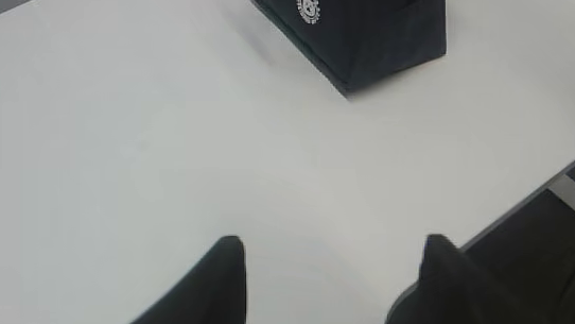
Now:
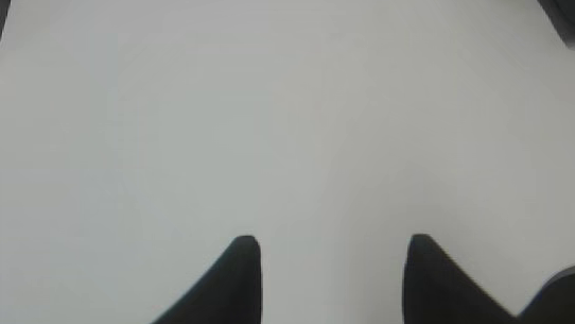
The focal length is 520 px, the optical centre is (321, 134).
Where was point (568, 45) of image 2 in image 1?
[345, 96]
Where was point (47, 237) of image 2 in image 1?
out of view
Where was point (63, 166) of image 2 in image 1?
out of view
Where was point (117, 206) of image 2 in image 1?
out of view
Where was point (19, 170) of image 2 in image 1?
out of view
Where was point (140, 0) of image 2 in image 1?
out of view
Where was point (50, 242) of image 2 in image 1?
out of view
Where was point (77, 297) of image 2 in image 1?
out of view
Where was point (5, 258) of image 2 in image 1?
out of view
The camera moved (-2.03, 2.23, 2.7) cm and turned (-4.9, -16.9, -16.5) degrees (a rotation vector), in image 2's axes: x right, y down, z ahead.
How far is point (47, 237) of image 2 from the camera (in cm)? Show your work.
Match in image 1: out of view, so can't triangulate
Depth ≈ 35.2 cm
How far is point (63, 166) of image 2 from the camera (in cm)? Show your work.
Match in image 1: out of view, so can't triangulate
Depth ≈ 38.5 cm
